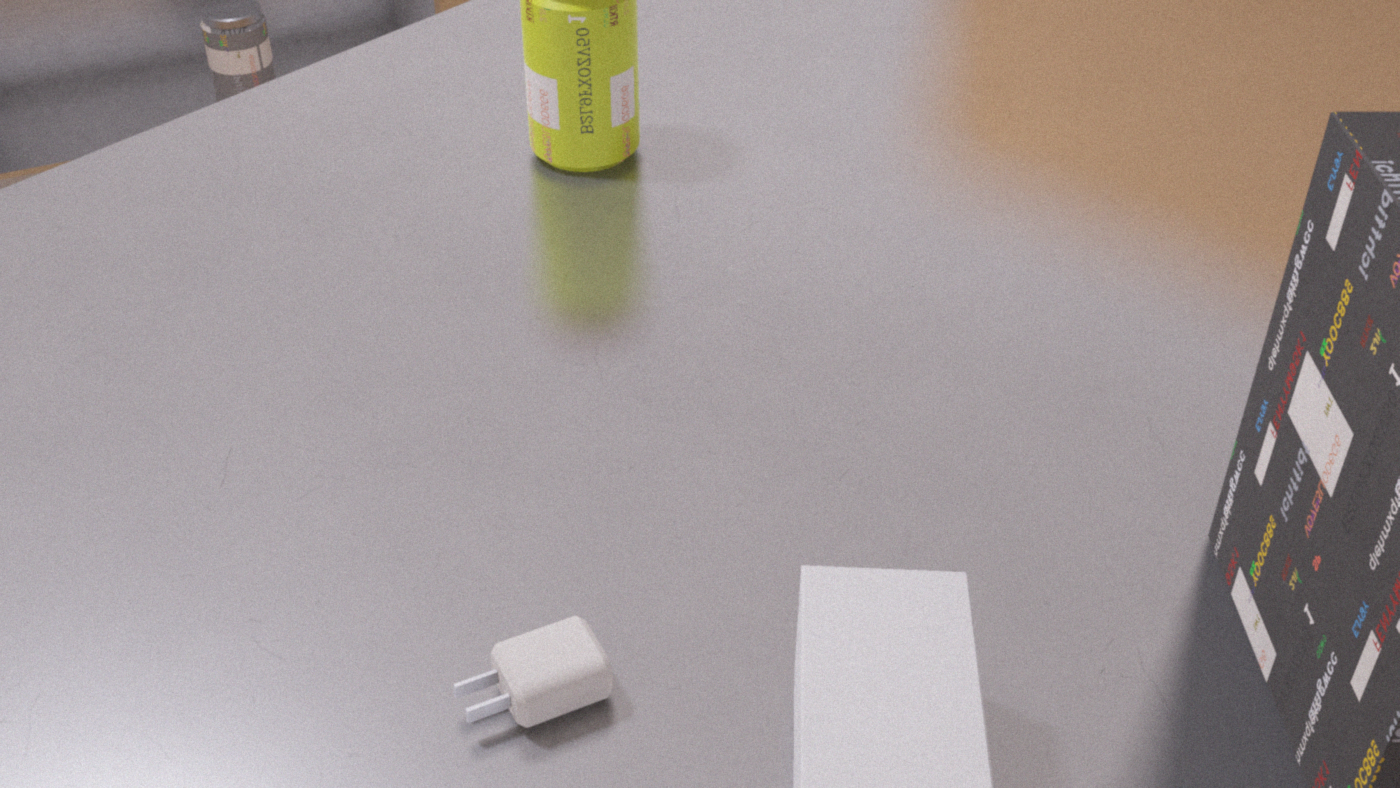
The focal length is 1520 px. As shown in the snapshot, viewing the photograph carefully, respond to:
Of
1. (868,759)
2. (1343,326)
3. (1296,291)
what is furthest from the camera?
(1296,291)

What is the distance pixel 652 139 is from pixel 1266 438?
44.3 centimetres

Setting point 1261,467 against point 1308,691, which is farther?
point 1261,467

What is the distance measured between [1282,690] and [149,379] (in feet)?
1.68

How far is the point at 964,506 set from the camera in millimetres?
648

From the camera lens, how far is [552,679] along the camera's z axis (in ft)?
1.78

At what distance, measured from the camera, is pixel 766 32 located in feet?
3.35

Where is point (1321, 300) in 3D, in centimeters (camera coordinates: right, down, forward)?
(21.3, -3.2, 52.0)

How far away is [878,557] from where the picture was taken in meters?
0.62

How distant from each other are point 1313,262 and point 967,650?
0.18 meters

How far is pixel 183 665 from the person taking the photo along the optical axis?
0.57m

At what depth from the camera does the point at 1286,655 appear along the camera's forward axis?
21.70 inches

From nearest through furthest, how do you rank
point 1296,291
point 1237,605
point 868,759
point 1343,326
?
point 868,759 → point 1343,326 → point 1296,291 → point 1237,605

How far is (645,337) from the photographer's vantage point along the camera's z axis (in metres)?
0.74

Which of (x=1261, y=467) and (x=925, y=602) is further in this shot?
(x=1261, y=467)

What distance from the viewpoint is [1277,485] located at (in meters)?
0.56

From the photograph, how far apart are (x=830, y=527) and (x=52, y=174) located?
0.51 metres

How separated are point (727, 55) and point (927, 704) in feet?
1.97

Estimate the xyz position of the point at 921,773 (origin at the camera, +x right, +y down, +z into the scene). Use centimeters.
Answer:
(6.8, 11.6, 46.5)

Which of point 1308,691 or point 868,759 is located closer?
point 868,759

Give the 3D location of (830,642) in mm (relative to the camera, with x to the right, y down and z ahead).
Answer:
(44, 83, 507)

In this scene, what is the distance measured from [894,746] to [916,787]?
0.054ft

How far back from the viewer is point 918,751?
0.47m
